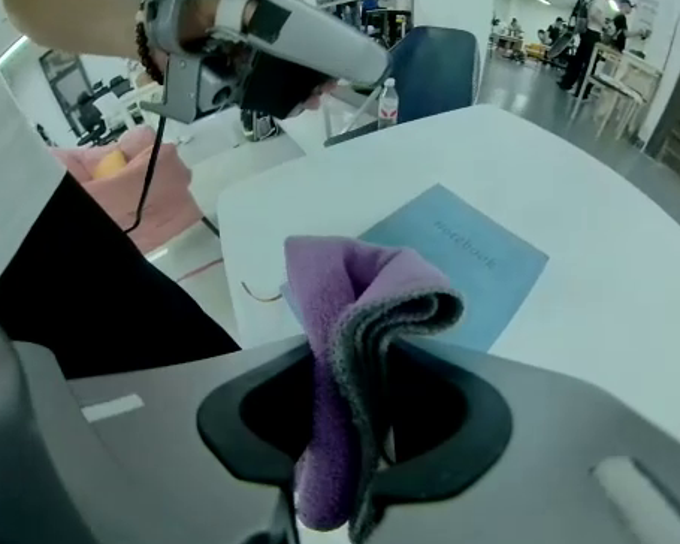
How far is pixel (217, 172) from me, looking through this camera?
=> 62.5 inches
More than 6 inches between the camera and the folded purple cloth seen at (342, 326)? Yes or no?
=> no
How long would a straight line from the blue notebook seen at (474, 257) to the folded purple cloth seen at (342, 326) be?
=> 6.6 inches
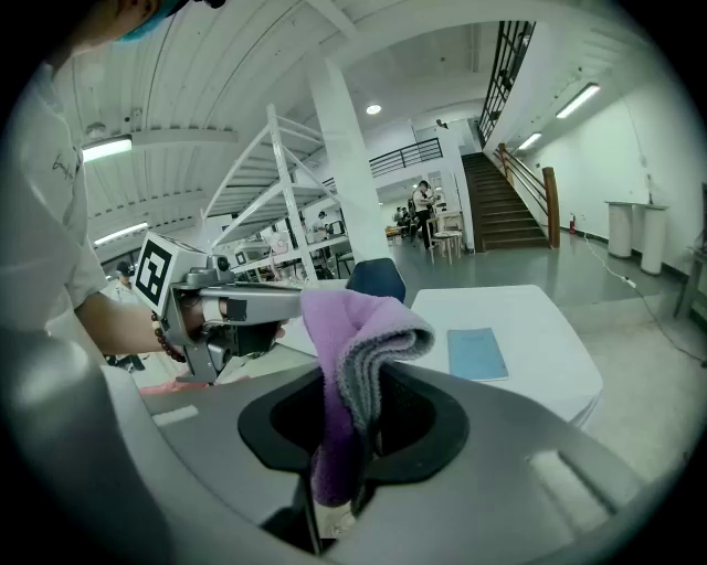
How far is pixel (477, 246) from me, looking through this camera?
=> 93.0 inches
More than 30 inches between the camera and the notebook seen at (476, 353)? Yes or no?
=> no
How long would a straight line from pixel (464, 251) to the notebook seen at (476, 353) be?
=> 113.0 inches
